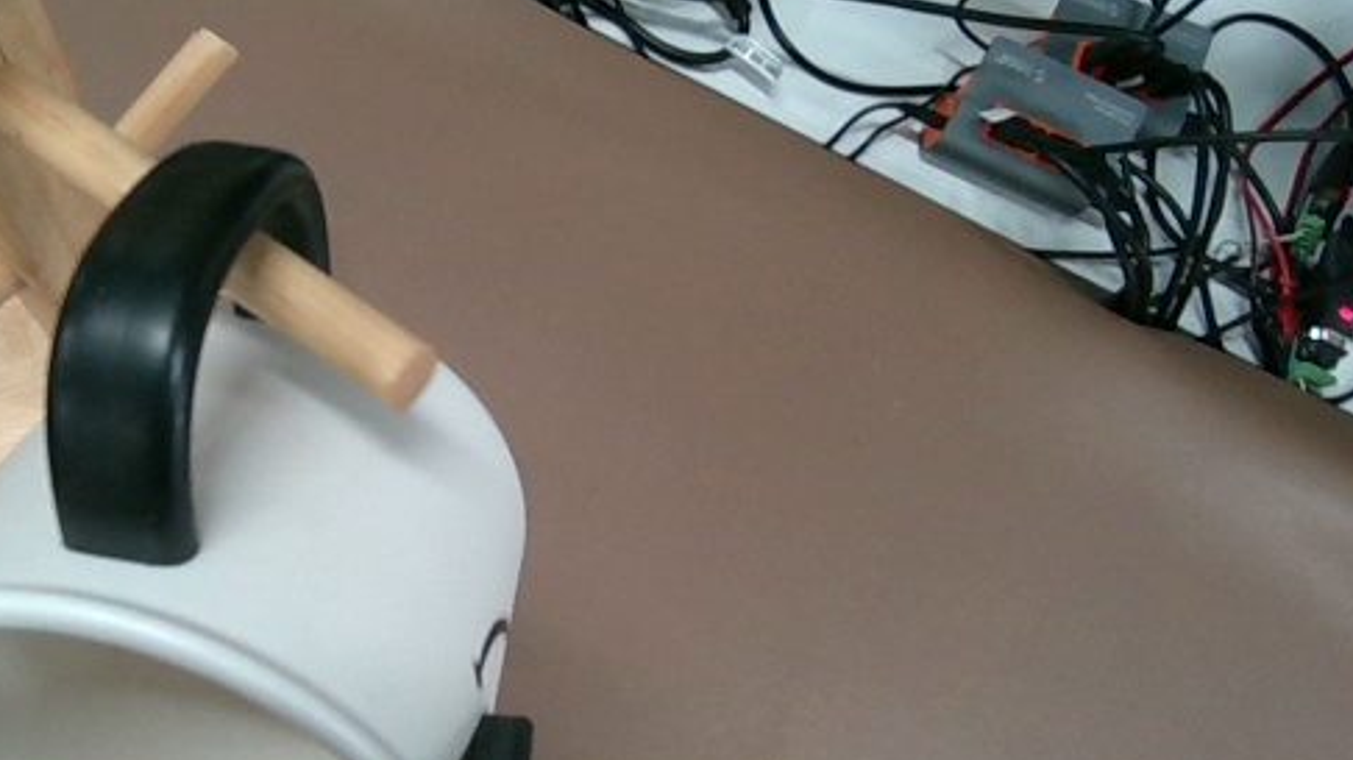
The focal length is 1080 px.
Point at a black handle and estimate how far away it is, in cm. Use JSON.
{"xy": [168, 327], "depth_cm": 11.2}
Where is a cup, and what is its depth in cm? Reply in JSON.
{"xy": [380, 538], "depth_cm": 14.5}
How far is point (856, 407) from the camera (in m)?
0.53
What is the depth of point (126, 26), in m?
0.48
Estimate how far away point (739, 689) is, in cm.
48.6
